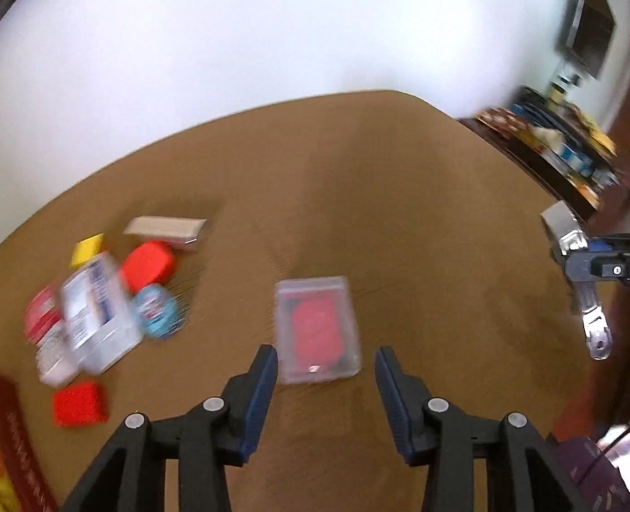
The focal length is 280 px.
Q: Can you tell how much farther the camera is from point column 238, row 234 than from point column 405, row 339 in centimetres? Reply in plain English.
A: With point column 405, row 339 set to zero depth, point column 238, row 234 sits at 5.9cm.
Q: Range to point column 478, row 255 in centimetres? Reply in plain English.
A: The scene depth at point column 478, row 255 is 23.9cm.
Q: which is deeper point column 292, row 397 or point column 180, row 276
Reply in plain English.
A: For point column 292, row 397 versus point column 180, row 276, the deeper object is point column 180, row 276.
